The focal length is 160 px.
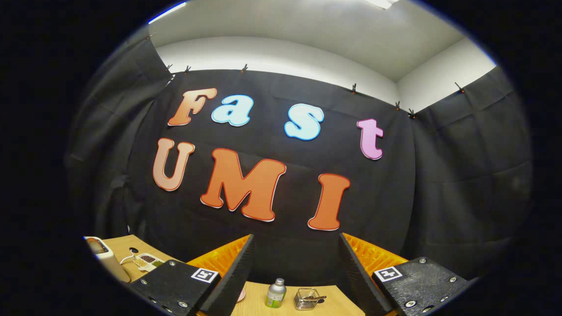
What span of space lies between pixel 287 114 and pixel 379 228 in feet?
2.849

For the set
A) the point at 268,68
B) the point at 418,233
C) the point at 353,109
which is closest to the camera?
the point at 418,233

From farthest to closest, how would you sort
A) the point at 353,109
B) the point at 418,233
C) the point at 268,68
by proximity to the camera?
1. the point at 268,68
2. the point at 353,109
3. the point at 418,233

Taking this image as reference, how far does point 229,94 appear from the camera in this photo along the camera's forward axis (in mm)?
925

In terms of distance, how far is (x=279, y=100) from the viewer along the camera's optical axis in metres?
0.903

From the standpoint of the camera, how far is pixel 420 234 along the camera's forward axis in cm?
55.0

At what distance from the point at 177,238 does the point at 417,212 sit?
4.562 feet

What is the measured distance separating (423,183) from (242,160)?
1059mm

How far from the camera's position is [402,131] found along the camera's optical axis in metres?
0.872

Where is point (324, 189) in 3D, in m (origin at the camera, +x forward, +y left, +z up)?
(0.725, -0.202, -0.168)

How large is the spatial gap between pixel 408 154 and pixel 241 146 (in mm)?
1017

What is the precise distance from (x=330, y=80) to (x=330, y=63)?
0.385 meters

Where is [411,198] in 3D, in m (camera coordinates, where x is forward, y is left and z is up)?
(0.712, -0.782, -0.265)

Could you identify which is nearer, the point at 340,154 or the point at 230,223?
the point at 230,223

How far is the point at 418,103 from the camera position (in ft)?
3.761

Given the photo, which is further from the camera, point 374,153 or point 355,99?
point 355,99

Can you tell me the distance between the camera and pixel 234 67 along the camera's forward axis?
1.296m

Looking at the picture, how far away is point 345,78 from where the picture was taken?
144.9 cm

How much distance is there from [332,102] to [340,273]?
3.698 ft

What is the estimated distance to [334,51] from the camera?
159.0 centimetres

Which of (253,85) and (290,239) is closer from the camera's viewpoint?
(290,239)

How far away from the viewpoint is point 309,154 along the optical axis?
78.3cm

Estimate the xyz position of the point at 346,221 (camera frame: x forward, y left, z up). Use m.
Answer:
(0.673, -0.307, -0.347)
